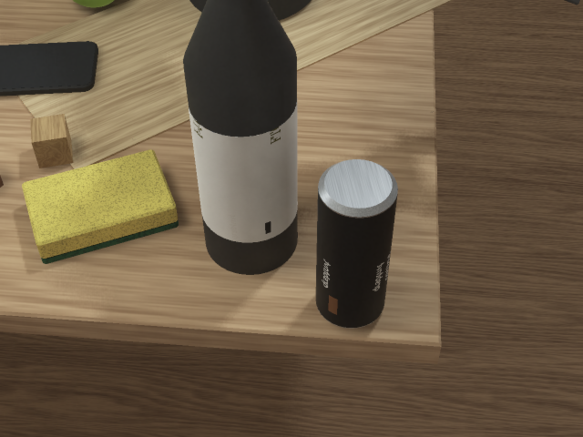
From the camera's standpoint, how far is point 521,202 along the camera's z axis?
6.590ft

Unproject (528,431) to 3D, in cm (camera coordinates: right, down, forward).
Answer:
(43.5, 39.0, 163.1)

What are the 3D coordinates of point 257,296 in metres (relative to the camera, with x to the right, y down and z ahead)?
(-0.027, 0.061, 0.694)

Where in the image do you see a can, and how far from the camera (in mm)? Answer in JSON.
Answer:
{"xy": [353, 241], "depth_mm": 593}

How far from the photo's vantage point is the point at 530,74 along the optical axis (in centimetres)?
230.9

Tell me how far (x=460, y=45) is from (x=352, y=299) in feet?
6.148

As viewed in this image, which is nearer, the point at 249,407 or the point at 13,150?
the point at 13,150

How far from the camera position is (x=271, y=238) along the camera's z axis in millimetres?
681

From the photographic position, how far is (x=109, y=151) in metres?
0.800

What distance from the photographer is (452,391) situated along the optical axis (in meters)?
1.688

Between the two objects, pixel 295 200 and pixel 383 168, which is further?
pixel 295 200

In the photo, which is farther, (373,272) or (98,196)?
(98,196)

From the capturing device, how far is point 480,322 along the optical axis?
179.1 cm

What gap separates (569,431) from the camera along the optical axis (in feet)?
5.348

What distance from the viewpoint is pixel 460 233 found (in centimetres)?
194.9

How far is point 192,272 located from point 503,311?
1.220 meters

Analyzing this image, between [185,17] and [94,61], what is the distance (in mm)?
116

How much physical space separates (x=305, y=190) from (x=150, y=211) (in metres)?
0.137
